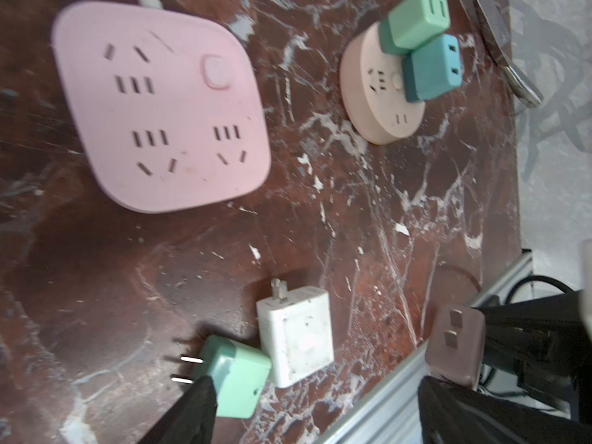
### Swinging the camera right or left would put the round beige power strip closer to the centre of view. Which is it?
right

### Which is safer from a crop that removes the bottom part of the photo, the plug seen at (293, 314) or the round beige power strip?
the round beige power strip

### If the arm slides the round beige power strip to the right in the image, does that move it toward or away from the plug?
away from

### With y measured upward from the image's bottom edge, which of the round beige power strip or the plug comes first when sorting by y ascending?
the plug

